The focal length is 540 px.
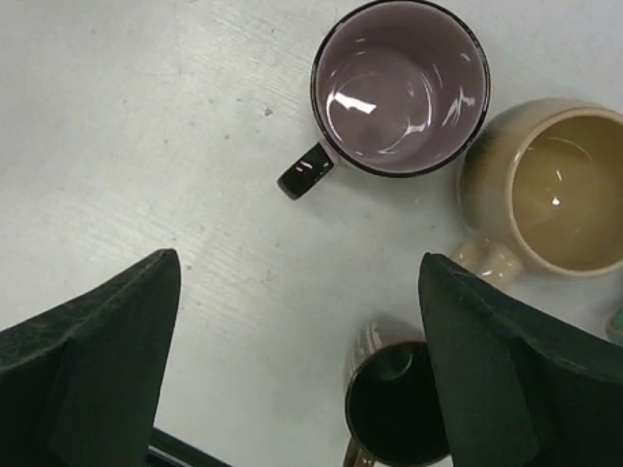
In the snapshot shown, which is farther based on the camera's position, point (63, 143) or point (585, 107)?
point (63, 143)

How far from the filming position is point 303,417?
0.37m

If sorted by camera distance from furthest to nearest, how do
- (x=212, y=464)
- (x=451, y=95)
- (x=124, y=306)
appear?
(x=212, y=464) → (x=451, y=95) → (x=124, y=306)

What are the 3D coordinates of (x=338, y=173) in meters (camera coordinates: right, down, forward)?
(0.018, -0.039, 0.346)

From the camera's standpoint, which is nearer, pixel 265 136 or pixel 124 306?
pixel 124 306

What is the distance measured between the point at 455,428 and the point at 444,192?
9.88 inches

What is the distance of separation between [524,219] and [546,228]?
0.57 inches

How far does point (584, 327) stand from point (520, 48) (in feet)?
0.63

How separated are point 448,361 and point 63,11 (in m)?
0.33

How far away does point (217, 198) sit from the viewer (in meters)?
0.35

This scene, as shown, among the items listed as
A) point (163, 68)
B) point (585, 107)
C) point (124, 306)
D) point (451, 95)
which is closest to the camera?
point (124, 306)

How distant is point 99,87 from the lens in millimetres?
336

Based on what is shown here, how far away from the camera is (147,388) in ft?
0.39

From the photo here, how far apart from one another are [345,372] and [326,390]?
0.126 feet

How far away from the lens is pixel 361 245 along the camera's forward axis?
1.157ft

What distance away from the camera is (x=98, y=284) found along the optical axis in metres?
0.35

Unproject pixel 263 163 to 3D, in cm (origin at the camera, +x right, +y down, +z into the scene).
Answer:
(-3.1, -4.5, 34.5)

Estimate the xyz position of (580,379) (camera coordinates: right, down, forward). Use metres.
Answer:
(0.032, 0.017, 0.064)

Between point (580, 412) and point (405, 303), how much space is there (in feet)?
0.97

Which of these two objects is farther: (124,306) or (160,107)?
(160,107)

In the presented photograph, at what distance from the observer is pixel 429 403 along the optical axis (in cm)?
32.1

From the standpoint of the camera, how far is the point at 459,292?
0.11 metres

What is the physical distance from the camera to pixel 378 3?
251mm
